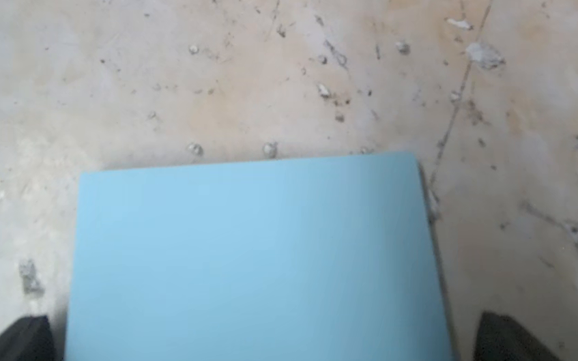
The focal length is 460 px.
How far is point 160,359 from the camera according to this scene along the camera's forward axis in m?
0.098

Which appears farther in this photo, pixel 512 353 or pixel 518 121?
pixel 518 121

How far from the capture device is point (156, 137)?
112mm

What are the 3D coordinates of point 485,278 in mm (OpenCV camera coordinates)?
(45, 20, 116)

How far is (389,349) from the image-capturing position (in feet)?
0.337

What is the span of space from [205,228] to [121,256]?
0.019 metres

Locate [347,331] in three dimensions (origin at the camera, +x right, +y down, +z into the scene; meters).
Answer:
(0.011, 0.028, 0.103)

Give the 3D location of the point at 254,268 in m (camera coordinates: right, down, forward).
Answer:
(-0.007, 0.017, 0.102)

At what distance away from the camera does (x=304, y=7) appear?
0.123 metres

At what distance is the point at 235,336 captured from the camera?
0.100 m

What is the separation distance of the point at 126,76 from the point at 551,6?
0.121m

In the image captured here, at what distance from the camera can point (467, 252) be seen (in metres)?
0.117

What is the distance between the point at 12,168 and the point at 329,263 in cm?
7.8

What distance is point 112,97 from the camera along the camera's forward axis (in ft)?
0.370

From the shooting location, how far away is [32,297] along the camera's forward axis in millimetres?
103

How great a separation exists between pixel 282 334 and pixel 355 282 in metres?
0.018

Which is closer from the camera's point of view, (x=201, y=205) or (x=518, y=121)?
(x=201, y=205)

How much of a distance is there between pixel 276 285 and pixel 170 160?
3.7 centimetres

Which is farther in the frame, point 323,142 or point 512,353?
point 323,142

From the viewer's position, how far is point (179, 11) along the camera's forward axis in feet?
0.390
